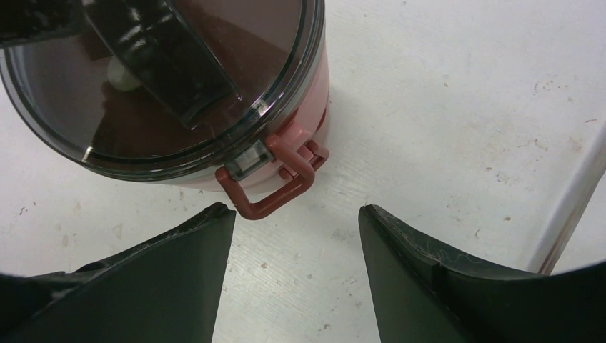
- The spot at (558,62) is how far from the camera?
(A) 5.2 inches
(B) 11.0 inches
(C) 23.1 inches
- B
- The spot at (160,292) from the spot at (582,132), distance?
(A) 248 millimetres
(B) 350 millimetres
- B
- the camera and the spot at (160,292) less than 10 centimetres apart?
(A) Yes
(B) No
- A
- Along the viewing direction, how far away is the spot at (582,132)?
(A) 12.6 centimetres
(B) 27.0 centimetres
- B
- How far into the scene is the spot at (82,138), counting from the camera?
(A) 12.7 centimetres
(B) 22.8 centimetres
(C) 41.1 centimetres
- A
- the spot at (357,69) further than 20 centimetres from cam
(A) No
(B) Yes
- B
